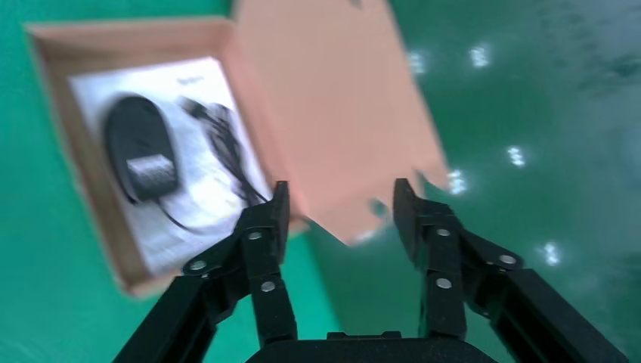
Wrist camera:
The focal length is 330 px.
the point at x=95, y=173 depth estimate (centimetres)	31.0
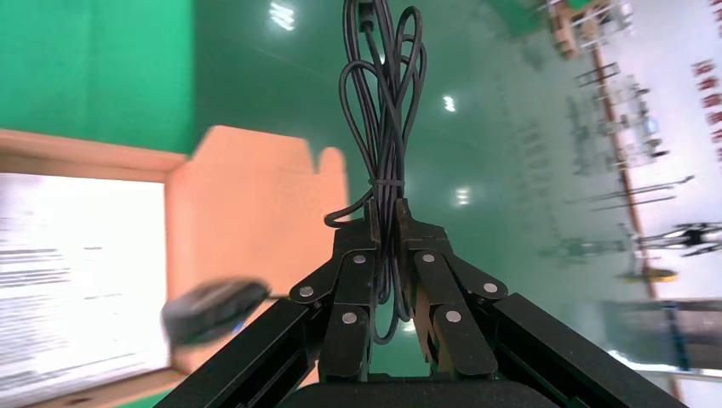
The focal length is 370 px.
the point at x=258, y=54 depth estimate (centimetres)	59.7
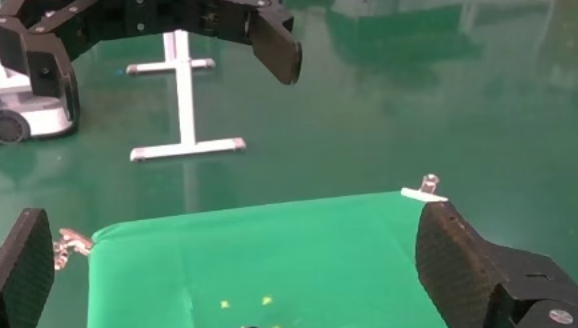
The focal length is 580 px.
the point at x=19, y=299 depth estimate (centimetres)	11.3
